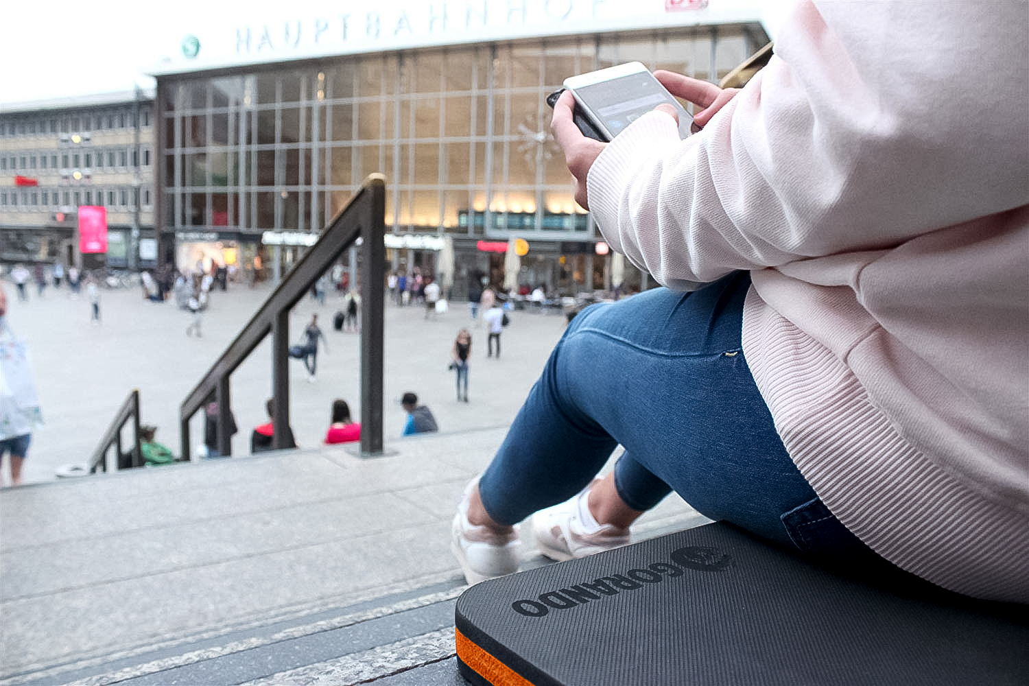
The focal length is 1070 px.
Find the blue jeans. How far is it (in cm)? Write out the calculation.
Pixel: (658, 420)
Endpoints: (532, 389), (862, 544)
Size in the image = sqrt((862 - 532)**2 + (544 - 389)**2) = 365 px
True size ~ 48.8 cm
Distance from the camera = focal length * true size / size in the image = 1070 * 48.8 / 365 = 143.1 cm
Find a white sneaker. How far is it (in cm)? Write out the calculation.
Pixel: (481, 546)
Endpoints: (457, 508), (503, 575)
Size in the image = sqrt((503 - 457)**2 + (575 - 508)**2) = 81 px
True size ~ 13.8 cm
Distance from the camera = focal length * true size / size in the image = 1070 * 13.8 / 81 = 182.3 cm
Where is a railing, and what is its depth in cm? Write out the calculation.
Pixel: (278, 326)
Endpoints: (222, 453), (385, 184)
Size in the image = sqrt((385 - 222)**2 + (453 - 184)**2) = 315 px
True size ~ 102.7 cm
Distance from the camera = focal length * true size / size in the image = 1070 * 102.7 / 315 = 348.9 cm
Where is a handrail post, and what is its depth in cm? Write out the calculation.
Pixel: (374, 319)
Endpoints: (372, 455), (376, 175)
Size in the image = sqrt((376 - 372)**2 + (455 - 175)**2) = 280 px
True size ~ 90.1 cm
Distance from the camera = focal length * true size / size in the image = 1070 * 90.1 / 280 = 344.3 cm
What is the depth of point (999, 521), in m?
1.250
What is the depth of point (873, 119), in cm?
116.4
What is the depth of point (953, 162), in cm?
116.3
